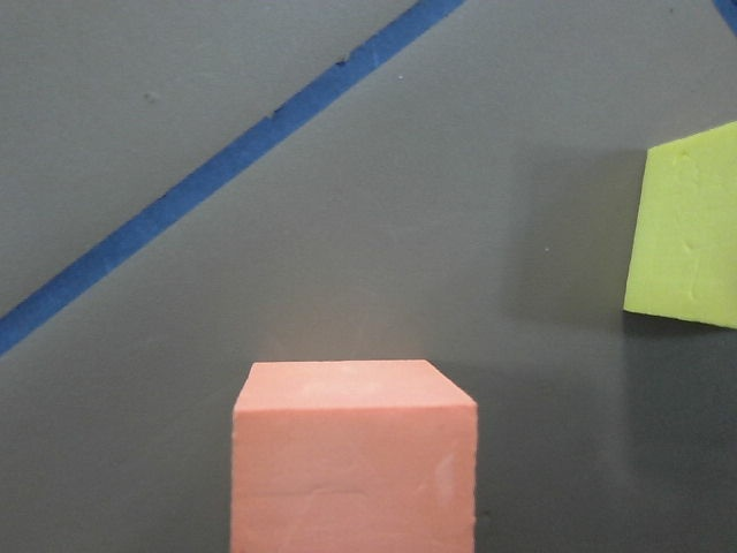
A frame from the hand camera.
Please tell me the depth of the spot at [533, 335] as seen from the camera. Give it in cm. Return JSON. -> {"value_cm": 20}
From where this photo was taken, how far away is the spot at [363, 378] (cm)? Return JSON. -> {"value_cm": 16}
distance camera the spot at [188, 437]
Give it in cm. Return JSON. -> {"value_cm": 19}
Can you tell how far the spot at [446, 156] is from the camera (cm)? Return JSON. -> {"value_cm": 19}
Give the depth of the spot at [382, 45] relative to the camera. Give it in cm. Return JSON. -> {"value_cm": 19}
